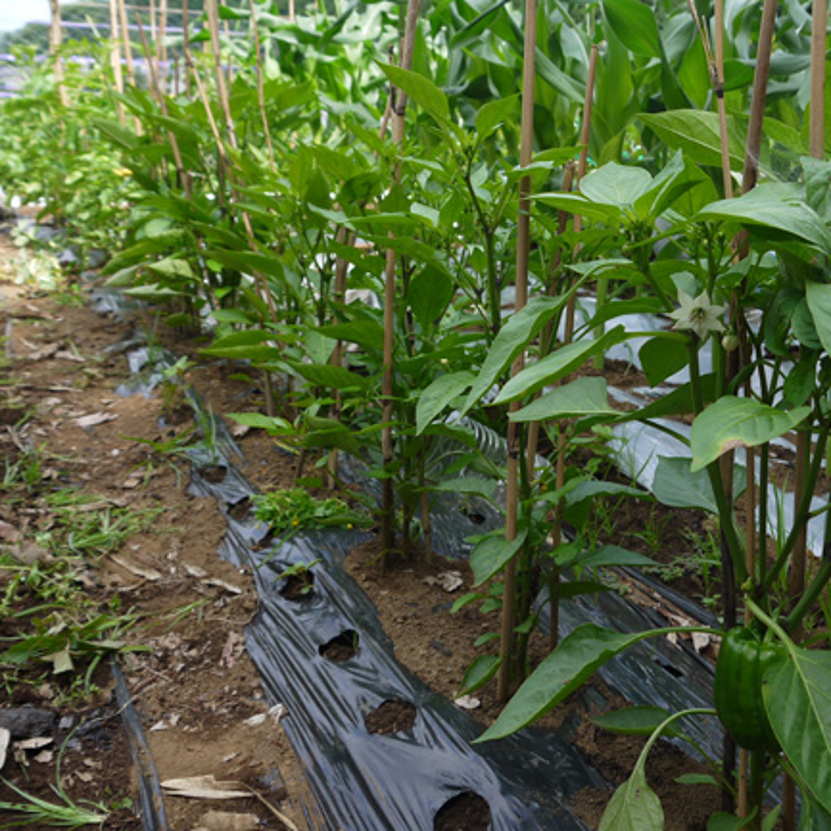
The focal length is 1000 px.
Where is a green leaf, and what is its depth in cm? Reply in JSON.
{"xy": [563, 674], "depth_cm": 68.5}
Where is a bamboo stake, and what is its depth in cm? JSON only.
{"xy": [732, 306], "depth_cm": 69.0}
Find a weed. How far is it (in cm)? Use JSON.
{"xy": [43, 808], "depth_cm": 86.9}
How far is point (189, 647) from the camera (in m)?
1.111
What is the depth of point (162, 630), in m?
1.134
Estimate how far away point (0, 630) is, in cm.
109.7
